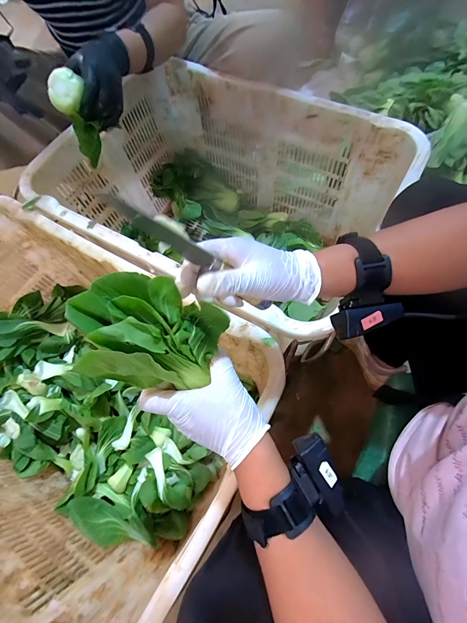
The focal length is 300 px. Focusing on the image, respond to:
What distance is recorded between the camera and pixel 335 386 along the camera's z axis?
737mm

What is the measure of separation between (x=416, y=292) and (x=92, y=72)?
1.810ft

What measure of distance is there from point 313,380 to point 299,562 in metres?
0.52

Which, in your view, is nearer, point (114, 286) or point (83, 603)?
point (114, 286)

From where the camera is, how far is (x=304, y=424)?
0.72 m

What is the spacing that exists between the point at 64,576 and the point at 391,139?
2.991 ft

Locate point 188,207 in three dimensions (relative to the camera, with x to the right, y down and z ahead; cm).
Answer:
(-12.7, -29.4, 86.1)

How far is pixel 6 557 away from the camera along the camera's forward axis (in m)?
0.42

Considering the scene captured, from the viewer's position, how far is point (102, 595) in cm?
44.2

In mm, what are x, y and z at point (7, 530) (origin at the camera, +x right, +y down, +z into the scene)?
(-353, 343, 476)

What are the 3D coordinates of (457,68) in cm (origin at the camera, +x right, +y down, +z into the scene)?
(59.7, -64.7, 81.1)

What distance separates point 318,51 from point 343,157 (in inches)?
26.79

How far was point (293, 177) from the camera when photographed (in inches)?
30.71

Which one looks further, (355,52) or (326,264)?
(355,52)

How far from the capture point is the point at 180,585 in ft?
1.04

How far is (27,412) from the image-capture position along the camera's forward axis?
651mm

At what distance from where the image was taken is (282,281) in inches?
10.76

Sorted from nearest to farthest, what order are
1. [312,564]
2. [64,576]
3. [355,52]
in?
[312,564] < [64,576] < [355,52]

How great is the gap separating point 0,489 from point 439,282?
766 millimetres

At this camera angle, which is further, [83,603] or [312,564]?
[83,603]

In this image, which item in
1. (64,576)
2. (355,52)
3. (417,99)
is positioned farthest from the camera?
(355,52)

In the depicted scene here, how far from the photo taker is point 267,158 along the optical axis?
0.77 metres

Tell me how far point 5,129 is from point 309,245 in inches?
28.73
